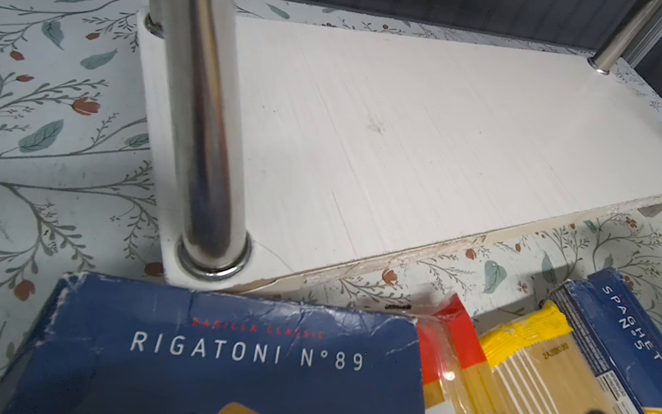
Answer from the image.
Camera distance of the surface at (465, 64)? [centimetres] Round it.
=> 34 centimetres
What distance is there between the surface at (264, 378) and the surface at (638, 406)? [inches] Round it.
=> 9 inches
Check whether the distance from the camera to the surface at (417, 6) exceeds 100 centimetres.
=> No
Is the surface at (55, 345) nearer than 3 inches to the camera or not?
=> No
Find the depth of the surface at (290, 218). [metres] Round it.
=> 0.20 metres
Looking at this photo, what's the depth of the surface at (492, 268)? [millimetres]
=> 290 millimetres
